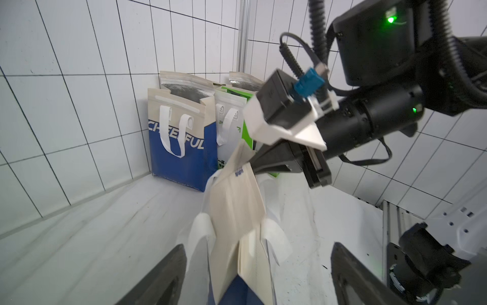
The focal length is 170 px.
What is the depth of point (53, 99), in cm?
37.4
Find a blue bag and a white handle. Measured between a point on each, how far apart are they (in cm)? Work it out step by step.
Blue bag: pixel (183, 147), depth ≈ 47.8 cm
White handle: pixel (164, 109), depth ≈ 46.3 cm
Difference across the image ≈ 10.6 cm
Depth difference = 47.8 − 46.3 = 1.5 cm
Total distance = √(difference across the image² + depth difference²) = √(10.6² + 1.5²) = 10.7 cm
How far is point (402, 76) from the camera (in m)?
0.167
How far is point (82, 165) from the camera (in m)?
0.457
